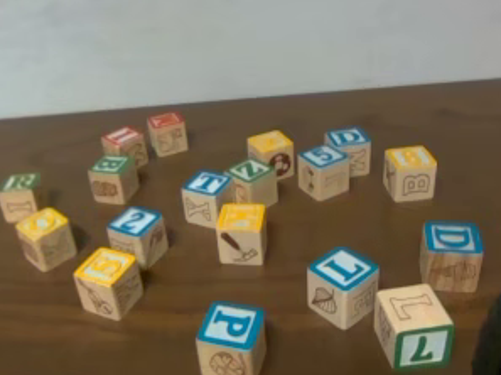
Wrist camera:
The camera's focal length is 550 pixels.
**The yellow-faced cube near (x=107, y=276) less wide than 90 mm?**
yep

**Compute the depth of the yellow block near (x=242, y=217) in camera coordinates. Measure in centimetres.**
~36.9 cm

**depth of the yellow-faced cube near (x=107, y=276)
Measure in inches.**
~13.2 in

